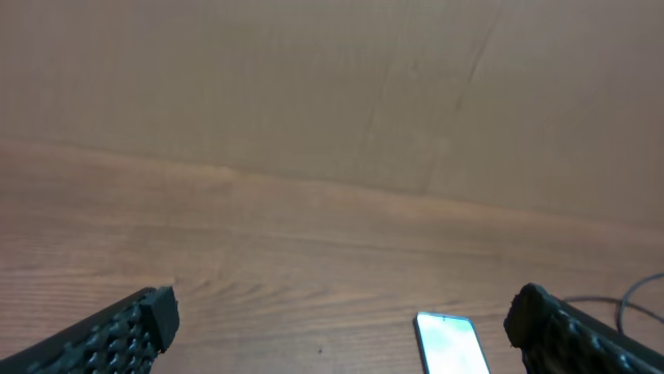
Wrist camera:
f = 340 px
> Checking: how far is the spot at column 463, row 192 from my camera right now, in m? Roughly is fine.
The camera is 0.68 meters from the spot at column 463, row 192.
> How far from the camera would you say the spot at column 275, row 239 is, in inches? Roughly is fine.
Estimated at 19 inches.
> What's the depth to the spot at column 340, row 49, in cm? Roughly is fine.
Around 52 centimeters.
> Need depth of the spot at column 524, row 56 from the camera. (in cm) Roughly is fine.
The depth is 55 centimeters.
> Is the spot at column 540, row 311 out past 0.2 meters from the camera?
No
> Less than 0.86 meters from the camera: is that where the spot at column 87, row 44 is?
Yes
